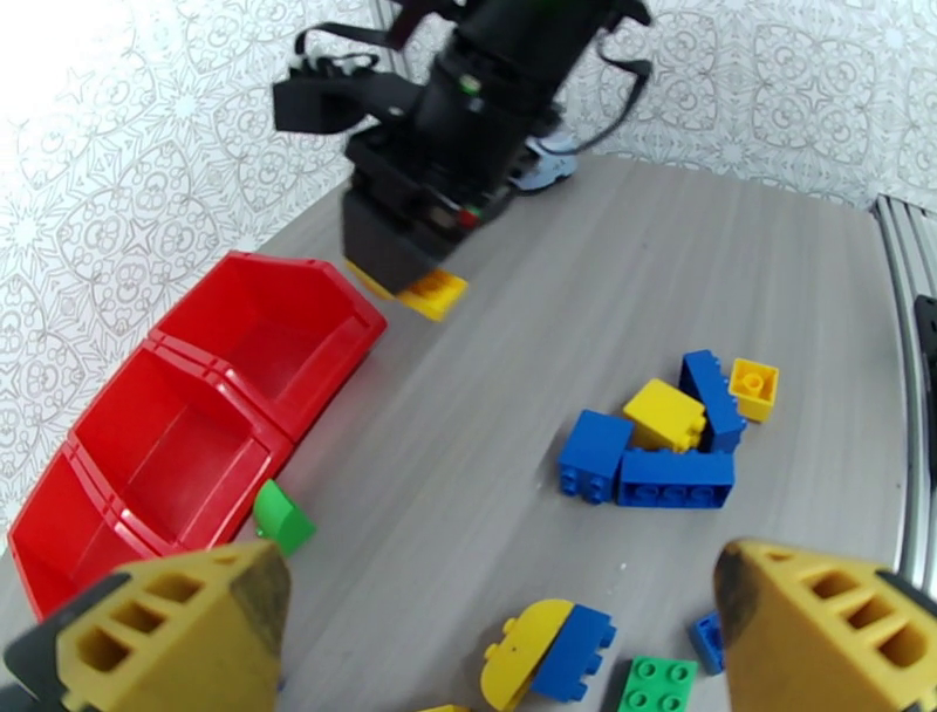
[INFO] forward gap from the jaw tips along the approach axis to the blue brick @ <587, 631>: 5 cm
[INFO] fingertips → the green lego @ <658, 683>: 16 cm
[INFO] wrist image vertical delta from the tool axis to the blue brick @ <587, 631>: 12 cm down
[INFO] the blue brick @ <587, 631> sideways distance from gripper: 4 cm right
